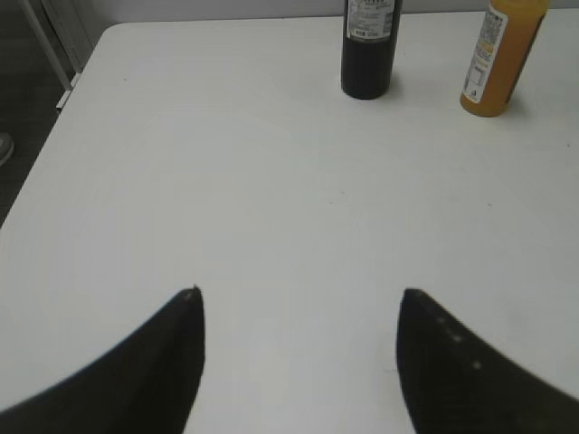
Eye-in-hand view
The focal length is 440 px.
Query: For alignment with the bottle near (511, 23), would you move the gripper left or right?
Result: right
Query: Question for the scene: gripper goes 670 mm ahead in its facing direction — is the bottle near (511, 23) still beyond it?
Result: no
Query: vertical offset of the bottle near (511, 23) from the tool axis in the gripper's own frame? Measure in mm.
Result: 84 mm up
